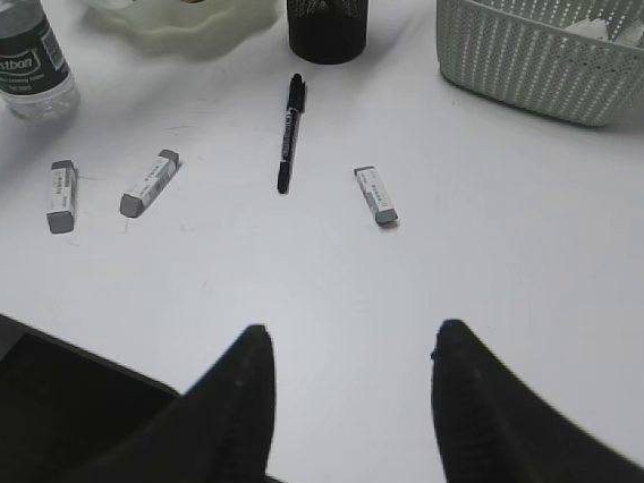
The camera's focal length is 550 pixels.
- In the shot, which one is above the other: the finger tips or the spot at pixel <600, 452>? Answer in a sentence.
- The finger tips appear above the spot at pixel <600, 452> in the shot.
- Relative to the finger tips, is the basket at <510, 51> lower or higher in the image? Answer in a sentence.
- In the image, the basket at <510, 51> appears higher than the finger tips.
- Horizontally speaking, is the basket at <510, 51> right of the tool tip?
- yes
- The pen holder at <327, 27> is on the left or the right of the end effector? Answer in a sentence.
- From the hand's current position, the pen holder is to the left.
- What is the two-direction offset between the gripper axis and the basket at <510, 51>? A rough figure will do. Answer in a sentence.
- To center the basket at <510, 51> on the tool axis, the gripper moves 128 mm right and 34 mm up.
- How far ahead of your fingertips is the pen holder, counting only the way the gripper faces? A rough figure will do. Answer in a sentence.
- Counting only the direction the gripper points, the pen holder is ahead of the jaw tips by 422 mm.
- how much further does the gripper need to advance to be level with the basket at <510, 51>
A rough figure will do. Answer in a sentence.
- The axial distance from the jaws to the basket at <510, 51> is 365 mm.
